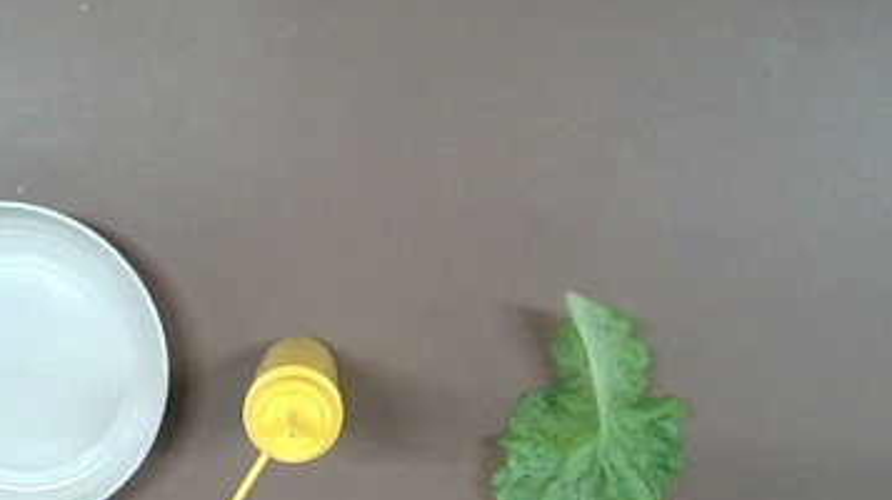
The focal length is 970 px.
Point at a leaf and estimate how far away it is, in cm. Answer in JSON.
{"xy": [583, 476], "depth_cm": 58.7}
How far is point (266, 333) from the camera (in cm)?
60.0
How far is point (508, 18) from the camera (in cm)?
57.0
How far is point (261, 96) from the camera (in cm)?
58.0
